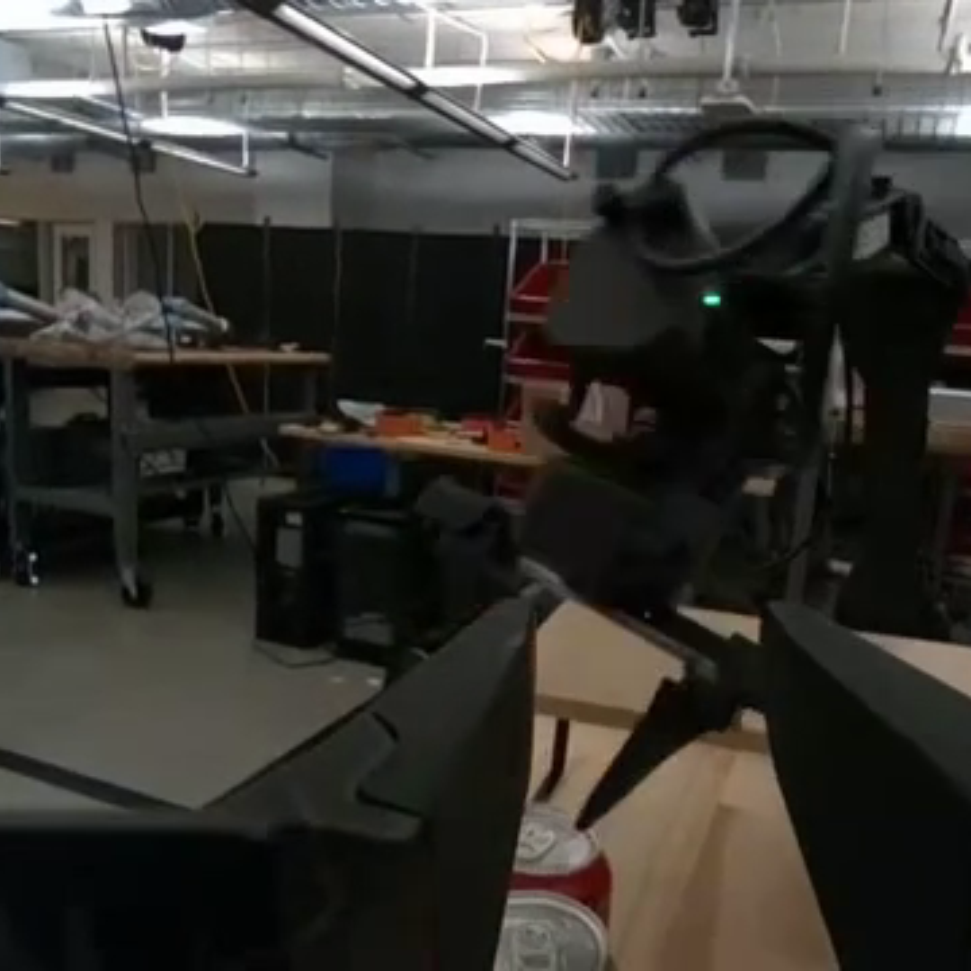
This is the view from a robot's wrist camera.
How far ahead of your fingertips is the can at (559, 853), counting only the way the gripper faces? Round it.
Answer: 19 cm
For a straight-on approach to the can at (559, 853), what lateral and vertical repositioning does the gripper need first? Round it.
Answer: 2 cm left, then 20 cm down
